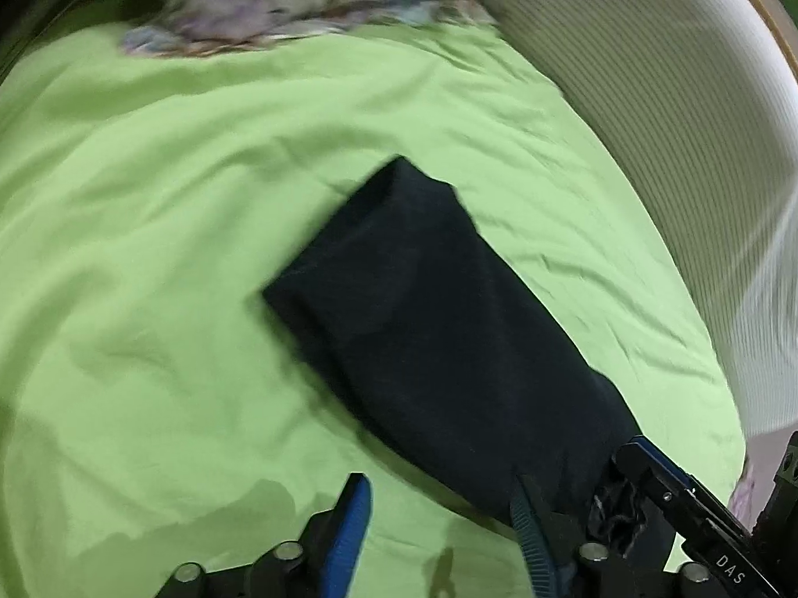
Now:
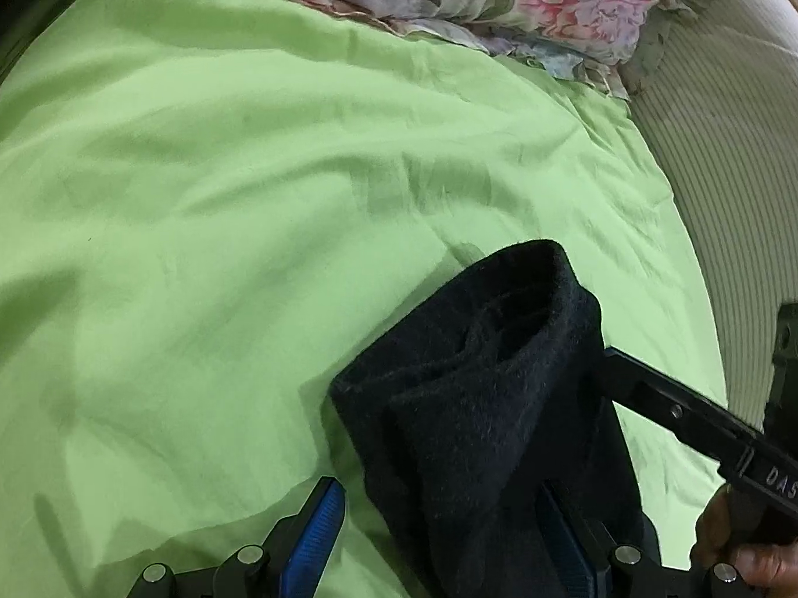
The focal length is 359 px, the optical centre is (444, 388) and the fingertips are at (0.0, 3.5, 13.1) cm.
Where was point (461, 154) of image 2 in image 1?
[320, 122]
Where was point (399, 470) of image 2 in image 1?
[314, 331]
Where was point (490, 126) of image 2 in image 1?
[348, 90]
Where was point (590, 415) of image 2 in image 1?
[472, 274]
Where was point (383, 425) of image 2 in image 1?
[296, 303]
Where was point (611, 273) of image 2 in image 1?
[501, 172]
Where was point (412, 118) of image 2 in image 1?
[282, 107]
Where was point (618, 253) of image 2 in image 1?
[506, 154]
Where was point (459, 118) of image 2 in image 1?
[320, 93]
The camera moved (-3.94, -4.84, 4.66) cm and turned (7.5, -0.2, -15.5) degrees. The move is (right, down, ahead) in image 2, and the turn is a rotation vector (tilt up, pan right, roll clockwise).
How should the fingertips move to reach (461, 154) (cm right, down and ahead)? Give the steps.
Same point in image 1: (320, 122)
Lens distortion: too large to triangulate
Depth ≈ 15.7 cm
Right of the camera ≈ 0.9 cm
Down from the camera ≈ -12.1 cm
Offset = (right, down, depth) − fingertips = (0.9, -12.1, 15.7) − (0.0, 3.5, 13.1) = (0.9, -15.6, 2.6) cm
Between the fingers? no
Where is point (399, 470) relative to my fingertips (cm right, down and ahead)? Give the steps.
Same point in image 1: (314, 331)
Lens distortion: small
Corrected for the turn = (314, 331) rotated by (-7.5, 0.2, 15.5) degrees = (331, 346)
Disparity in y = 346 − 470 = -124 px
Pixels from centre = 346 − 388 = -42 px
Depth = (focal length × move down − pixels from centre × move ahead) ÷ disparity = (359 × (-4.84) − (-42) × 4.66) ÷ (-124) = (-1737.56 − (-195.72)) ÷ (-124) = -1541.84 ÷ (-124) = 12.4 cm
Right of the camera = (x − centre x) × depth ÷ focal length = (399 − 444) × 12.4 ÷ 359 = -1.6 cm
Down from the camera = (y − centre y) × depth ÷ focal length = (470 − 388) × 12.4 ÷ 359 = 2.8 cm
Offset = (right, down, depth) − fingertips = (-1.6, 2.8, 12.4) − (0.0, 3.5, 13.1) = (-1.6, -0.7, -0.7) cm
Between the fingers? yes
